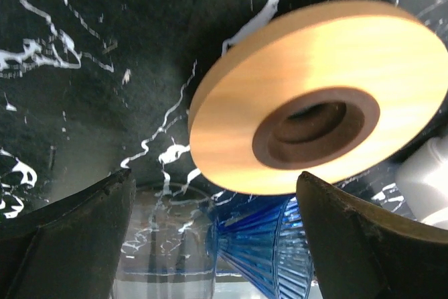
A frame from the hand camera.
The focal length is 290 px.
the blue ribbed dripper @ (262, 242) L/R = Right.
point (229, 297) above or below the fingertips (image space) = Below.
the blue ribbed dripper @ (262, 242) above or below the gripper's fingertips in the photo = Below.
